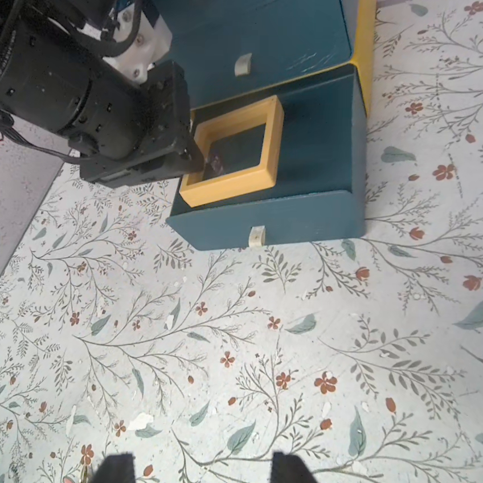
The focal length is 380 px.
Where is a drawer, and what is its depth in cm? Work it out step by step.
Location: (294, 38)
Endpoints: (249, 10), (276, 83)
Apparent size = sqrt((276 - 249)^2 + (83 - 10)^2) = 78 px
Real size: about 6.9 cm
Distance = focal length * real size / apparent size = 380 * 6.9 / 78 = 33.6 cm
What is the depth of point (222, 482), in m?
0.316
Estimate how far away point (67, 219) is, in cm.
62.4
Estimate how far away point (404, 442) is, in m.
0.266
